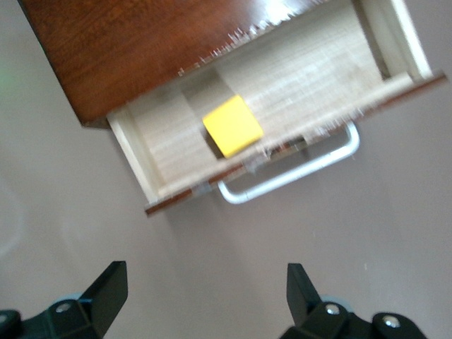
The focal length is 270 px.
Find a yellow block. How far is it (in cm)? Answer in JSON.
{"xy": [233, 125], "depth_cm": 28.9}
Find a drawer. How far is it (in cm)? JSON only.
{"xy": [310, 78], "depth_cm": 32.3}
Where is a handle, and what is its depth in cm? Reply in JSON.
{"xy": [296, 177], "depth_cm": 45.7}
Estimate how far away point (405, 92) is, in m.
0.255
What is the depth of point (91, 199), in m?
0.494
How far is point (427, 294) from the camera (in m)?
0.457
